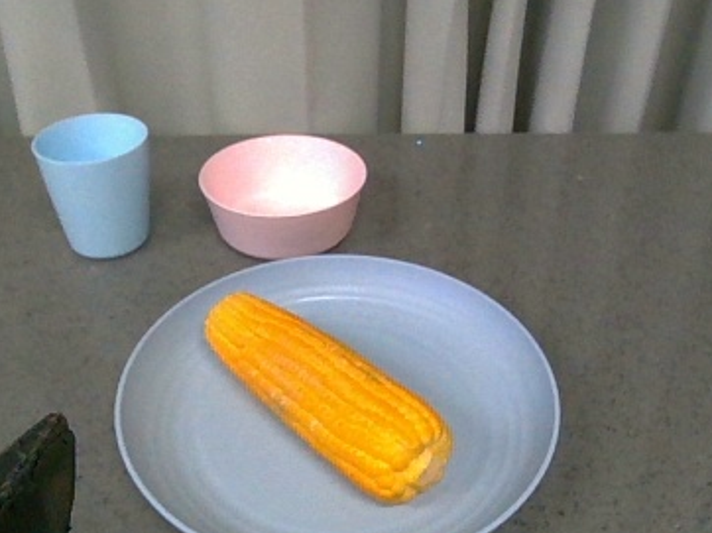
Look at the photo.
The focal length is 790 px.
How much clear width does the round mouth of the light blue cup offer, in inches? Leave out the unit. 2.8
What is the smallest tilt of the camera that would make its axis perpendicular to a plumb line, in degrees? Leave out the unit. 34
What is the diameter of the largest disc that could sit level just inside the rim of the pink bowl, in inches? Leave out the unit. 4.3
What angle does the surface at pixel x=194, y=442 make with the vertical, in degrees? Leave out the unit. 77
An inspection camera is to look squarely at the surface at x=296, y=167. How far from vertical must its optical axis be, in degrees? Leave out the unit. 59
